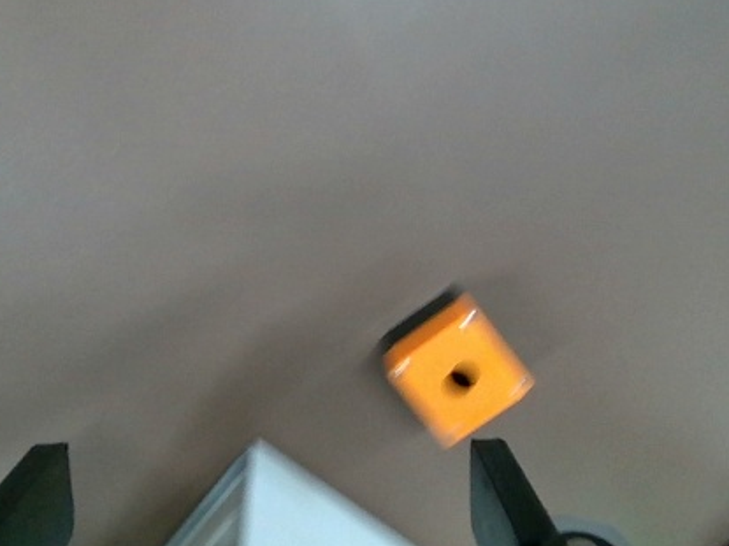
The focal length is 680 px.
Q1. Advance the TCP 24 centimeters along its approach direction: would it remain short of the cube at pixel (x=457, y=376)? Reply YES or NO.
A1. YES

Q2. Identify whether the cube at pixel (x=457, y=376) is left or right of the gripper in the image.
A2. Right

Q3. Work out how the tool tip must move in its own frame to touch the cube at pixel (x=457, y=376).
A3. Right: 12.0 centimeters, down: 10.8 centimeters, forward: 33.2 centimeters

